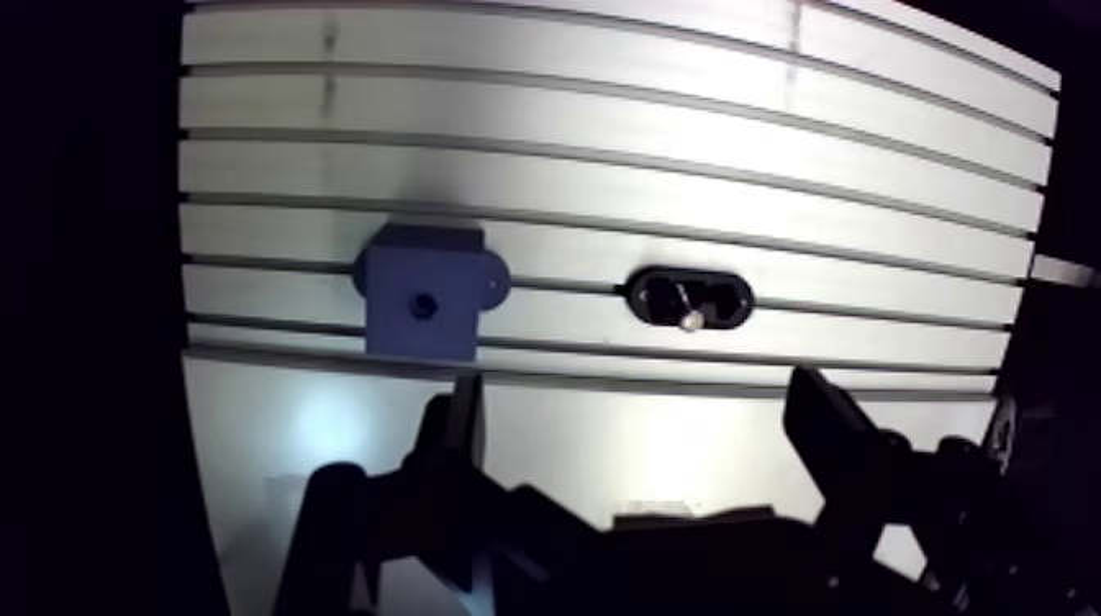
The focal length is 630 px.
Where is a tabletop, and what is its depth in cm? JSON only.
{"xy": [656, 130], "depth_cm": 44.2}
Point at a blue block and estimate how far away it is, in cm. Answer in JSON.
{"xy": [389, 323], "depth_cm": 40.6}
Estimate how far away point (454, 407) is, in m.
0.146
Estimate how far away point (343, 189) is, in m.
0.443
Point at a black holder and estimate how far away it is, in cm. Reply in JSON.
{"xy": [731, 298], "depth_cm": 45.8}
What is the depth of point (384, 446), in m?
0.500
